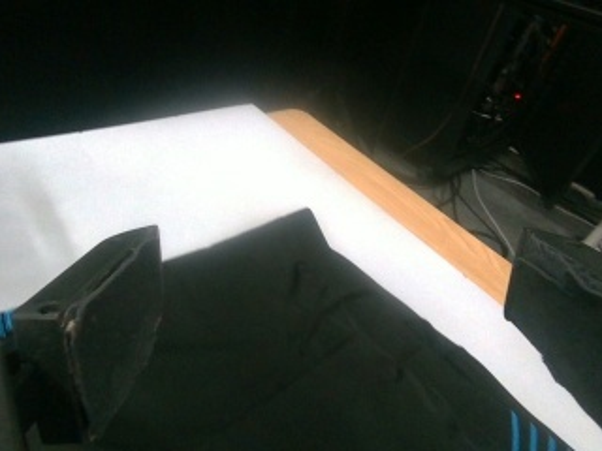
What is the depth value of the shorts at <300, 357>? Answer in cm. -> Approx. 30.3 centimeters
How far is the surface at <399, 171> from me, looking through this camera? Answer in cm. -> Approx. 177.0 centimeters
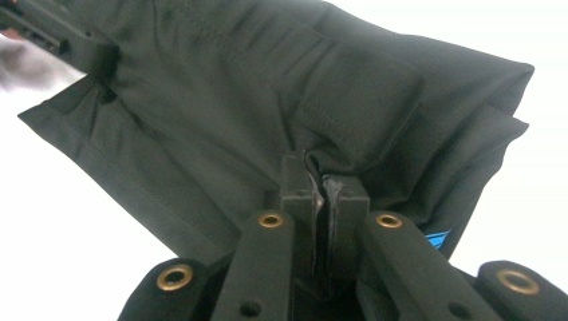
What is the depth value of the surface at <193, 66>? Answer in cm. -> Approx. 14.5 centimeters
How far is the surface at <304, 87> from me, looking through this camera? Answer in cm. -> Approx. 11.5 centimeters
